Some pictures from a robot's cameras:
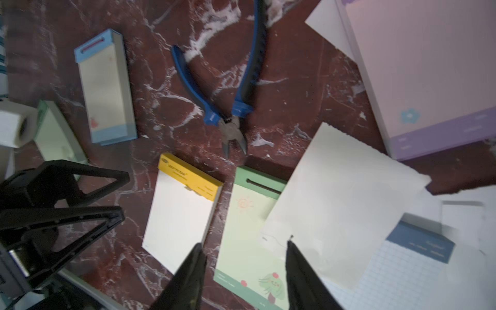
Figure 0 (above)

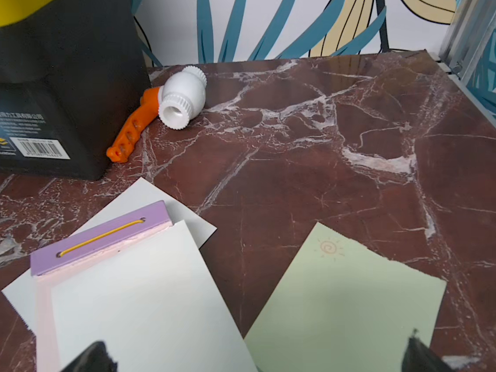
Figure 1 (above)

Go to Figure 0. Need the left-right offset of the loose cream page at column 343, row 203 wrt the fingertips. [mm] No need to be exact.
Right: 89 mm.
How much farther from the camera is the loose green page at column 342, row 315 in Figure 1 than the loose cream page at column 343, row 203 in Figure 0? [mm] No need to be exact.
27 mm.
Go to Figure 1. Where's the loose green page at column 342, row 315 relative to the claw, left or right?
Right.
